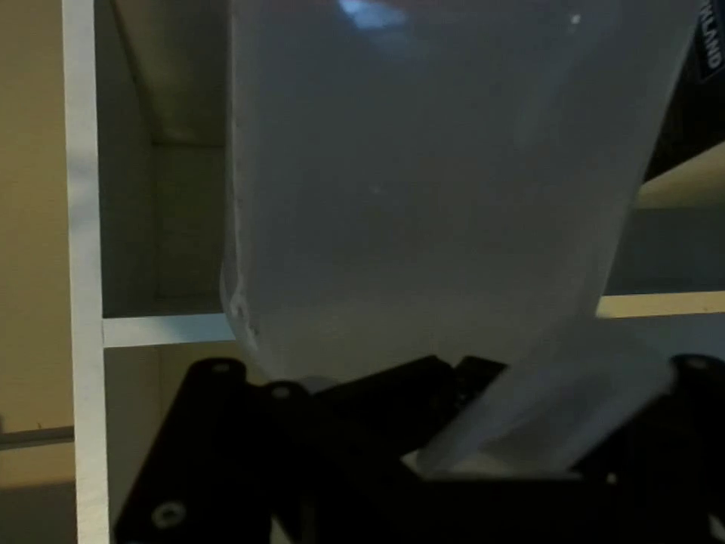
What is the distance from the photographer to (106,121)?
27.8 cm

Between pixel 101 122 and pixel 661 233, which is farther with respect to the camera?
pixel 661 233

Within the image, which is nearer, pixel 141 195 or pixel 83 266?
pixel 83 266

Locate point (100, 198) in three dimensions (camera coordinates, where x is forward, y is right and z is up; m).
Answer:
(0.254, -0.123, 0.035)

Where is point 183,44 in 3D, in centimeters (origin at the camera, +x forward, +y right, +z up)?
(36.5, -12.0, 15.2)

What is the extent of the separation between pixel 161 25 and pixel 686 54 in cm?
28.4

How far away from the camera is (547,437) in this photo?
0.323 feet

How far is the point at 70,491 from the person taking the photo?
571 millimetres

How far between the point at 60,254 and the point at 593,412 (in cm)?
61.2

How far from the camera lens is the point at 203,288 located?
0.627 meters

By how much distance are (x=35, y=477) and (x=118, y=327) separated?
438mm

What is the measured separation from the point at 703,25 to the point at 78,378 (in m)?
0.313

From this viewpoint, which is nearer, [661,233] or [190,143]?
[190,143]

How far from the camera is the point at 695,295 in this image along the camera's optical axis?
1.106 ft

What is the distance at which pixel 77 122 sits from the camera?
24.8cm

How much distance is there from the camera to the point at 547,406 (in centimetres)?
11.2

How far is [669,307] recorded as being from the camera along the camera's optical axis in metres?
0.332

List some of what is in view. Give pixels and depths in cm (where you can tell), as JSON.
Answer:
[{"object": "jar", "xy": [423, 190]}, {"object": "shelf board", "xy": [170, 329], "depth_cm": 25.0}]
